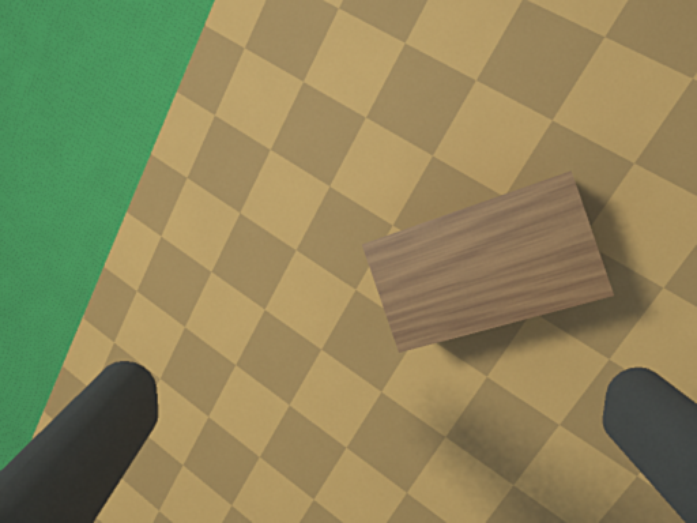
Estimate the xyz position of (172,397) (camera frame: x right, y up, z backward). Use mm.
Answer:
(-90, -69, -278)

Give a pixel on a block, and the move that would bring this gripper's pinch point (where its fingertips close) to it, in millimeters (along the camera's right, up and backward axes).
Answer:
[489,264], offset (39, 31, -55)

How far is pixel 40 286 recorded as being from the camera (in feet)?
4.240

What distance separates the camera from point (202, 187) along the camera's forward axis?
25.8 cm

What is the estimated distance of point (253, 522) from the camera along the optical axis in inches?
10.63

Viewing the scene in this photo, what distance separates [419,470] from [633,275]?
0.119m

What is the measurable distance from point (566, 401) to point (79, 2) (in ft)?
4.279

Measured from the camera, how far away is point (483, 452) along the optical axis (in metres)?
0.227

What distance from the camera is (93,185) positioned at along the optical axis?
1.205 m

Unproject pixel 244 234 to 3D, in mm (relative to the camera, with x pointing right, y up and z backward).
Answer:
(-48, 12, -253)

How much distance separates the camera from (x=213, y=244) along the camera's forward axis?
0.852 feet

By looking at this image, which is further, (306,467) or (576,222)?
(306,467)

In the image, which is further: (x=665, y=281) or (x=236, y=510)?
(x=236, y=510)

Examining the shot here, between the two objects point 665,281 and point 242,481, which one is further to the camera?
point 242,481

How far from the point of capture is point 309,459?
0.838 feet

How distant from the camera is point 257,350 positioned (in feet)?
0.846

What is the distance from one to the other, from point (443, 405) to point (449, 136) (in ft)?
0.365

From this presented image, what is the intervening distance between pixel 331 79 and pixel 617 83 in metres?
0.110
